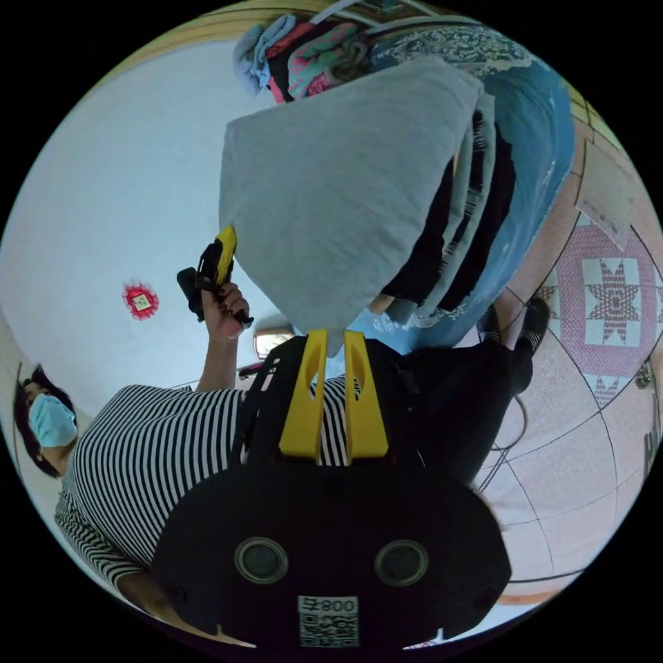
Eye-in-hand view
Operator: Camera distance of the point at 371,489? Measure in cm. Number only.
Robot: 4.3
Operator: What distance is the point at 376,487 from the camera at? Measure in cm. Number only.
Robot: 4.4
Operator: Any idea how far the point at 243,284 is from the point at 348,510? Measure in cm. Number only.
Robot: 144.7
Operator: quick q: the point at 376,472 under 9 cm from the cam?
Robot: yes
Operator: Out of the point at 243,284 and the point at 346,505, which one is the farther away?
Robot: point at 243,284
Operator: Please tell me the depth of the point at 317,496 as seen from the camera. Measure in cm. Number only.
Robot: 4.2
